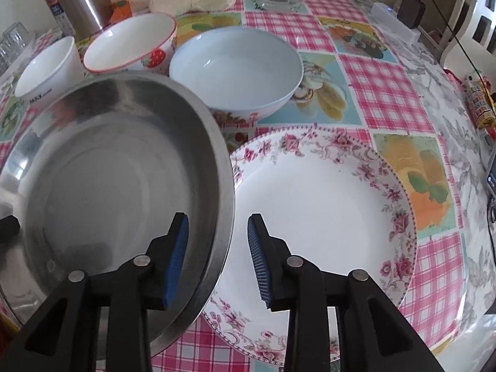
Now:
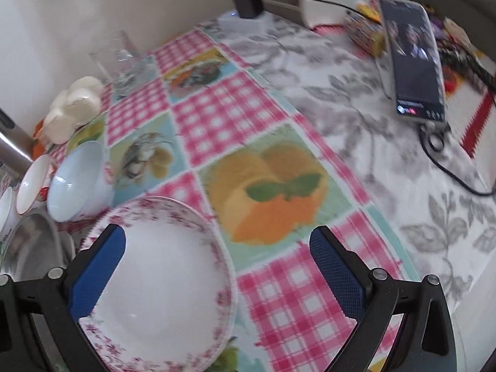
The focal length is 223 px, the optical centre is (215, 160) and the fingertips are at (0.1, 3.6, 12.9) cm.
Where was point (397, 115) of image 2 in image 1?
[485, 182]
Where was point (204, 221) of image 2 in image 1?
[400, 188]
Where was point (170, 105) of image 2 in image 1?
[336, 51]
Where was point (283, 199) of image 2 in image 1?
[428, 197]
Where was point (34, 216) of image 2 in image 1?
[138, 82]
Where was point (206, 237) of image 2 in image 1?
[394, 205]
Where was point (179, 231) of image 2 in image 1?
[363, 188]
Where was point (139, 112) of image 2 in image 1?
[295, 35]
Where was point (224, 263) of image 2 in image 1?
[407, 235]
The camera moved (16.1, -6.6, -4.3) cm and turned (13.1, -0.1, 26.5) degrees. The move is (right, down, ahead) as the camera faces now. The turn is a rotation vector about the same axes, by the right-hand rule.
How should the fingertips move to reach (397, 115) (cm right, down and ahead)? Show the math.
Same point in image 1: (485, 182)
Lens distortion: too large to triangulate
Depth ~ 18.1 cm
Right of the camera ~ 20.1 cm
Down from the camera ~ -4.9 cm
From the fingertips = (right, down, depth) - fingertips = (20.1, -4.9, 18.1) - (0.1, 3.6, 12.9) = (20.0, -8.5, 5.2) cm
If I closed now, would that point be between the fingertips? no
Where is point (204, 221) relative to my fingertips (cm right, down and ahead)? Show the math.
Same point in image 1: (400, 188)
Lens distortion: too large to triangulate
Depth ~ 17.0 cm
Right of the camera = (x - centre x) * depth / focal length = (204 - 215) * 17.0 / 223 = -0.8 cm
Down from the camera = (y - centre y) * depth / focal length = (221 - 160) * 17.0 / 223 = 4.7 cm
From the fingertips = (right, down, depth) - fingertips = (-0.8, 4.7, 17.0) - (0.1, 3.6, 12.9) = (-0.9, 1.1, 4.1) cm
If I closed now, would that point be between the fingertips? no
